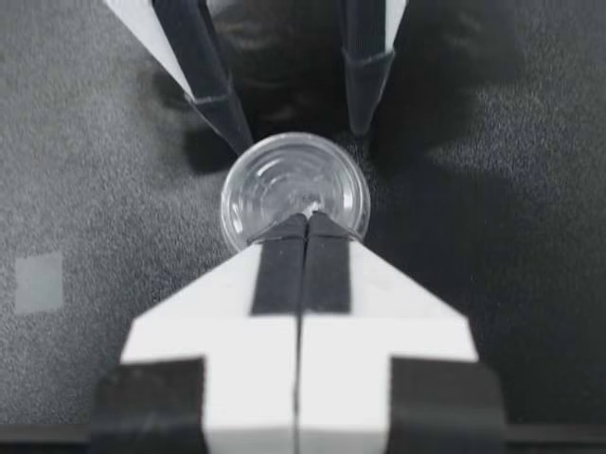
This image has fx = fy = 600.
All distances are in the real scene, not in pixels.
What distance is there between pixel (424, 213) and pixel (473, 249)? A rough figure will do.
0.02 m
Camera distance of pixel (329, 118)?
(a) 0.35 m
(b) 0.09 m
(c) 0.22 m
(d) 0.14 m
(c) 0.22 m
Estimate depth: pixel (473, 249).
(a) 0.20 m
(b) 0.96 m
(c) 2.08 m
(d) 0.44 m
(a) 0.20 m
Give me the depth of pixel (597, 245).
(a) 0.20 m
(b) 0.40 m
(a) 0.20 m
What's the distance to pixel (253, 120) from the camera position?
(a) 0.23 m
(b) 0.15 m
(a) 0.23 m
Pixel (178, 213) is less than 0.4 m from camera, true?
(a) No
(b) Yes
(b) Yes
